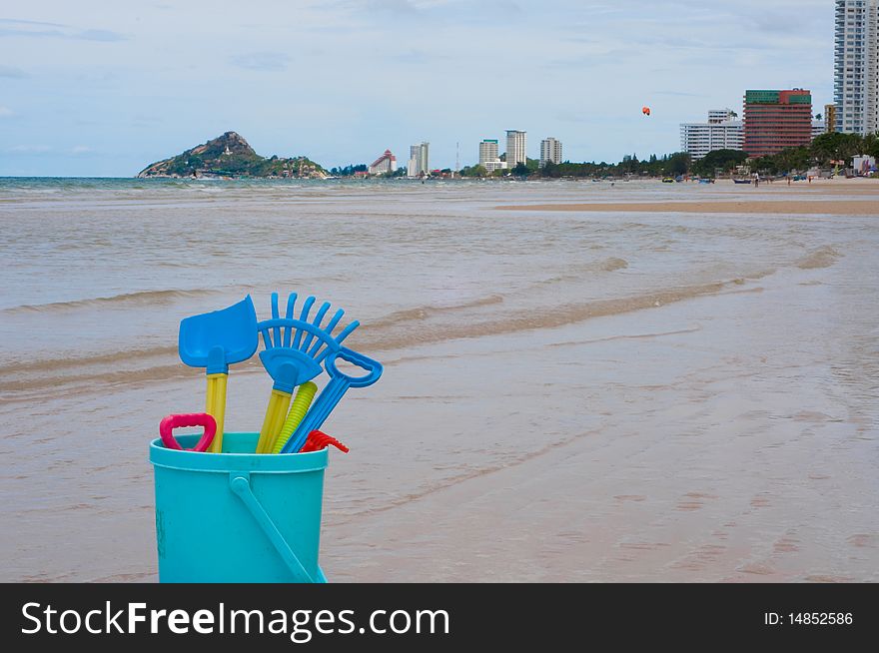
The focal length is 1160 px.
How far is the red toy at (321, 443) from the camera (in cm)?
321.7
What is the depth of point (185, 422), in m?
3.139
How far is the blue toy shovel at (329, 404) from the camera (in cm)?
314.5
